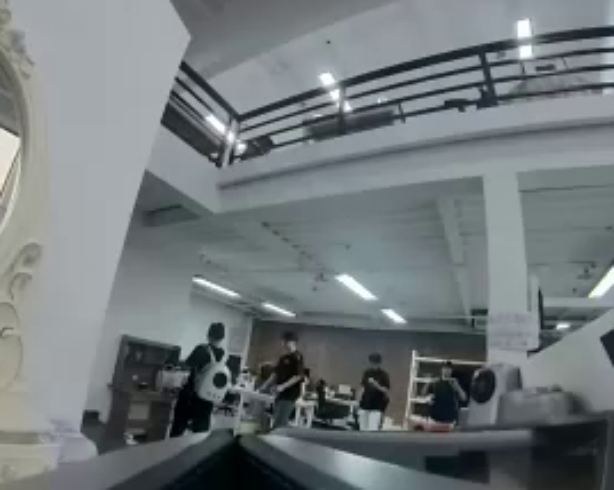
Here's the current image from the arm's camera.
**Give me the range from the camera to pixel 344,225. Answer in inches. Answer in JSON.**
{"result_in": 148.4}

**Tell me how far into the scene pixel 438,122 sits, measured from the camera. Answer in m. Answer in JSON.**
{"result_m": 2.667}

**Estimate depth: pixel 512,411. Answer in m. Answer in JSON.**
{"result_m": 0.131}

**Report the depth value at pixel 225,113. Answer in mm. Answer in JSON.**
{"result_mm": 3846}

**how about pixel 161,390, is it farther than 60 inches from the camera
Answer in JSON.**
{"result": true}

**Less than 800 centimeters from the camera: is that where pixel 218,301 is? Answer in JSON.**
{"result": true}

